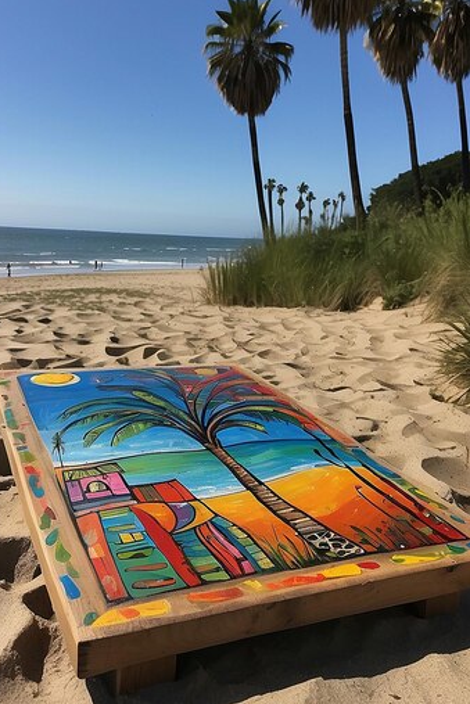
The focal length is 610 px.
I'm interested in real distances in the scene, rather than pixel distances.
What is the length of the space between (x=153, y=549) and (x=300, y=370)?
281cm

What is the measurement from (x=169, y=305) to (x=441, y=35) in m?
19.6

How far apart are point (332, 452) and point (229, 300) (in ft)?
19.6

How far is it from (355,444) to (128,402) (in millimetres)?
963

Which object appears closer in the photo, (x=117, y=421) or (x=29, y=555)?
(x=29, y=555)

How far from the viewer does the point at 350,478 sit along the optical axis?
209 cm

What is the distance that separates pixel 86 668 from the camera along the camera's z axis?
127 centimetres

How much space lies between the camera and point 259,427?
2490 mm

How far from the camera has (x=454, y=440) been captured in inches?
120

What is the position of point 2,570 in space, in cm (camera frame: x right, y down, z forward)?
(-74, 69, 196)

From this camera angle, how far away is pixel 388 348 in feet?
16.0

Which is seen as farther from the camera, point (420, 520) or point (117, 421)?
point (117, 421)

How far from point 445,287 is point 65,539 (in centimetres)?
477

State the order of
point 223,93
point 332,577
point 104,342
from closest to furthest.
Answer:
point 332,577 → point 104,342 → point 223,93

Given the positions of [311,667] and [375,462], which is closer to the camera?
[311,667]

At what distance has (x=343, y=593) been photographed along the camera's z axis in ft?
4.97

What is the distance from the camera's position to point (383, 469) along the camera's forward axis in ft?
7.35

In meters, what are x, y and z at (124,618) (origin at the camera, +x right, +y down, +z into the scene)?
(-0.24, 0.58, 1.33)

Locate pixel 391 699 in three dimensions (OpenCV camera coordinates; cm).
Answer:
(37, 82, 143)

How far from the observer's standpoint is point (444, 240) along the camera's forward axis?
6.60 meters

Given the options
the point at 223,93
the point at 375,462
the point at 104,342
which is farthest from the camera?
the point at 223,93

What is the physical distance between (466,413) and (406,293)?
3.44m

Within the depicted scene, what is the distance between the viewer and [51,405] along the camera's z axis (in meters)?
2.60
